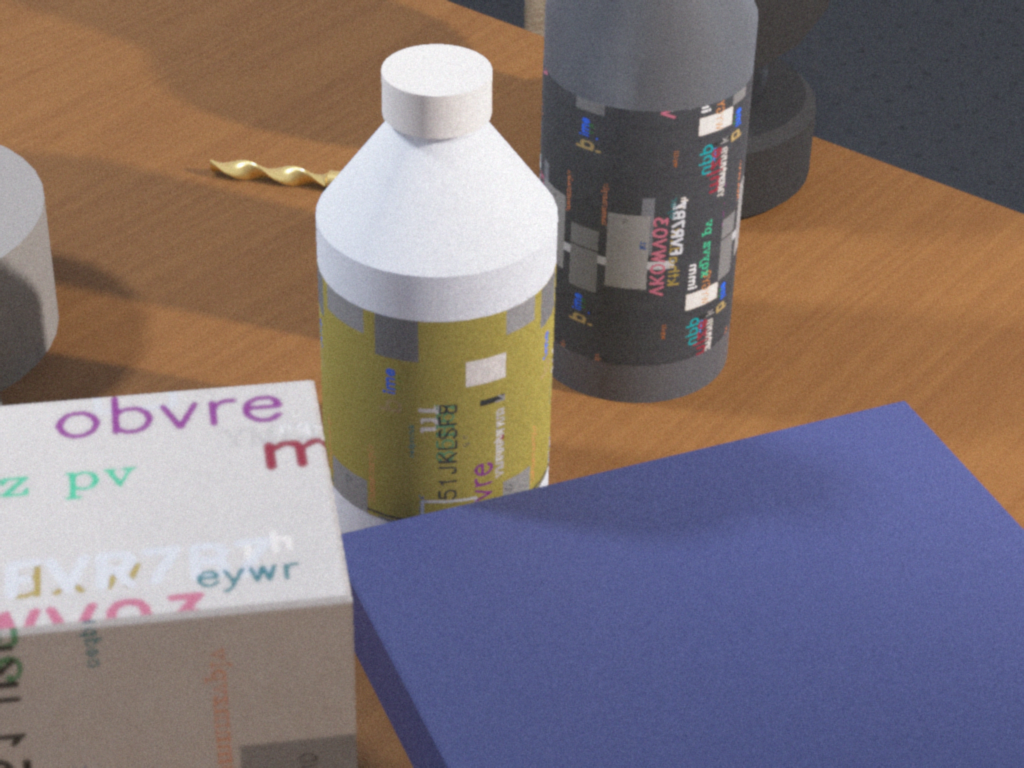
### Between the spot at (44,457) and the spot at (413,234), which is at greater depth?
spot at (413,234)

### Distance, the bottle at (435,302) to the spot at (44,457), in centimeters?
27.3

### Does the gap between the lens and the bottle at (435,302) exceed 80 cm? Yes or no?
No

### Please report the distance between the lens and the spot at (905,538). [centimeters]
63.6

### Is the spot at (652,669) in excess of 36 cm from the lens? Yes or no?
Yes

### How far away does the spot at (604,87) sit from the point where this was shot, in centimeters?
66.8

